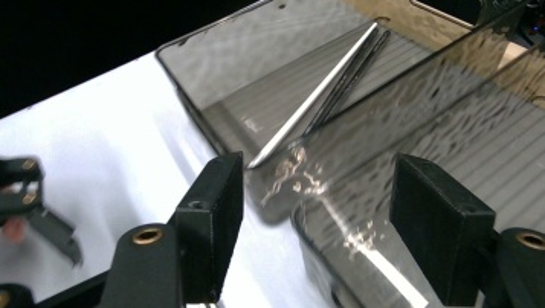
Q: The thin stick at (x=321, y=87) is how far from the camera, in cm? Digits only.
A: 32.2
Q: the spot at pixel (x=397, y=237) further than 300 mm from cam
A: no
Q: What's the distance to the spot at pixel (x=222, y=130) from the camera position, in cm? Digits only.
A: 31.0
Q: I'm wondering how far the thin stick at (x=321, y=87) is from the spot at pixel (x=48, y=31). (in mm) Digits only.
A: 362
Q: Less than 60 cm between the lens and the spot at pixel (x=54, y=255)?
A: yes
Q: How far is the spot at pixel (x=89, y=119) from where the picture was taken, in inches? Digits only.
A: 13.9
